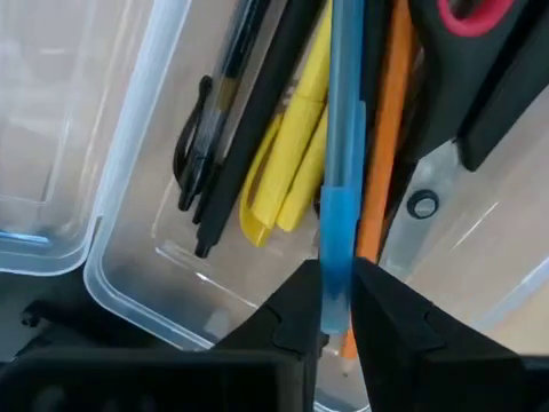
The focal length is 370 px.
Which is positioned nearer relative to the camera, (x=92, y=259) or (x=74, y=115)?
(x=74, y=115)

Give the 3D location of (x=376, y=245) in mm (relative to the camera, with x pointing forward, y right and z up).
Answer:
(133, 37, -14)

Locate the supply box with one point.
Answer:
[135, 309]

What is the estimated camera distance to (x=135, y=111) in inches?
5.87

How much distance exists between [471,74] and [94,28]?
5.15 inches

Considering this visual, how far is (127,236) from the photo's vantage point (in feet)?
0.576

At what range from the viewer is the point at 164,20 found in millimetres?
133

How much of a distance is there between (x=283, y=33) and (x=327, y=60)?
0.057 feet

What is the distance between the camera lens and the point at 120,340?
0.184 meters

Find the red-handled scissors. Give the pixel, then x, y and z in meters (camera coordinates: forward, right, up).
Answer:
(512, 69), at (0.102, 0.067, 0.038)

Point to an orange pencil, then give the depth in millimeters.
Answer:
(387, 160), 120 millimeters

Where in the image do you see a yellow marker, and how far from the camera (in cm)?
[289, 172], 13.4 cm

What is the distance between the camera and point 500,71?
0.105m

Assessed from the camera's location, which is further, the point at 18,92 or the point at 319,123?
the point at 18,92

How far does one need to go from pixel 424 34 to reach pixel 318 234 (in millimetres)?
82

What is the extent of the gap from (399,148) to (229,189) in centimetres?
6.7

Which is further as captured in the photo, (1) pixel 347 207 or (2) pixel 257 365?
(1) pixel 347 207

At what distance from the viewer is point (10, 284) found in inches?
6.87

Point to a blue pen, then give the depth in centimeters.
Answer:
[343, 149], 10.1 centimeters

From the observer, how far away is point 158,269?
0.180 metres

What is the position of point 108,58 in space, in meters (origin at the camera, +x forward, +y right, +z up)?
(0.143, -0.063, 0.056)

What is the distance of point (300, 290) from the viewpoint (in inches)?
3.16
